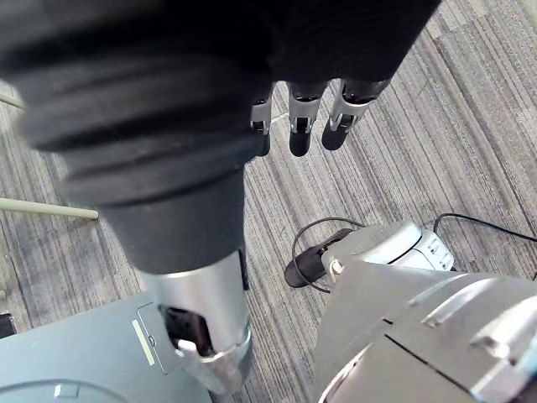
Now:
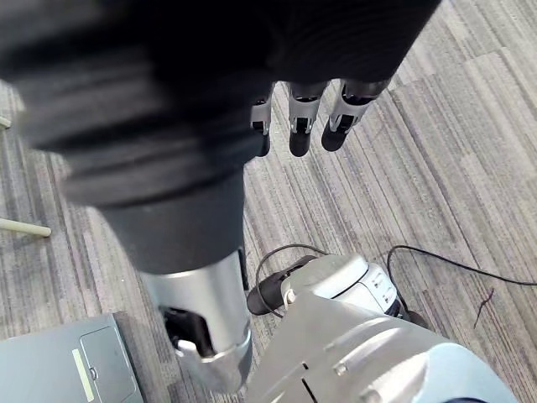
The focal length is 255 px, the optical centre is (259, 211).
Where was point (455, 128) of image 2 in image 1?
[511, 79]
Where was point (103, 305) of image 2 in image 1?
hidden
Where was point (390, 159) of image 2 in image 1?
[436, 119]
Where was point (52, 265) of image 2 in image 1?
[103, 245]
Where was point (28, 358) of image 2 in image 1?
[95, 330]
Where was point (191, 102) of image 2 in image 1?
on the gripper
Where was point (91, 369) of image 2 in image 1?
[150, 337]
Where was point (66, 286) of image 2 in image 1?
[118, 263]
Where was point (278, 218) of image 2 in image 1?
[311, 192]
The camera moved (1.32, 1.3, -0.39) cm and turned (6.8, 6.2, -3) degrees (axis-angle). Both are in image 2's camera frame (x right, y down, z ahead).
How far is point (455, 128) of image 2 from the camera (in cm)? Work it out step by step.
Match in image 1: (511, 79)
Lens distortion: too large to triangulate
Estimated depth ≈ 58.2 cm
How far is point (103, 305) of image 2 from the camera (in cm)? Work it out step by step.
Match in image 1: hidden, so can't triangulate
Estimated depth ≈ 60.1 cm
